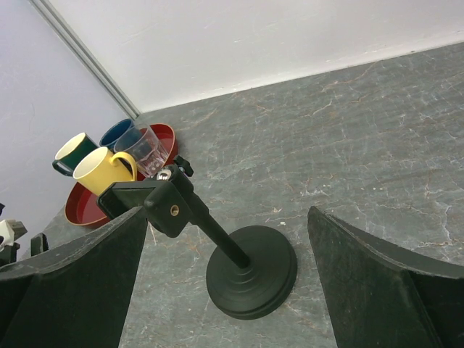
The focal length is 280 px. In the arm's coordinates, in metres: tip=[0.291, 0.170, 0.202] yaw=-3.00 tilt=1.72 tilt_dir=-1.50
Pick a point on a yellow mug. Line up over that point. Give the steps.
Yellow mug: at (100, 170)
Spot straight below the gripper: (321, 337)
Gap right in the image ≈ -0.296 m
Gap up in the image ≈ 0.291 m
Image right, in the arm's axes = (cos(yaw), sin(yaw)) = (cos(-3.00), sin(-3.00)) = (-0.990, -0.141)
Image up, in the arm's axes = (-sin(yaw), cos(yaw)) = (0.141, -0.990)
Move = gap right × image right + gap up × image up = -0.296 × (-0.990, -0.141) + 0.291 × (0.141, -0.990) = (0.334, -0.246) m
New position = tip + move = (0.291, 0.170) + (0.334, -0.246) = (0.625, -0.076) m
Length of the move = √(0.334² + (-0.246)²) = 0.415 m
Lined up to begin with (within 0.02 m)? 0.415 ≥ 0.02, so no
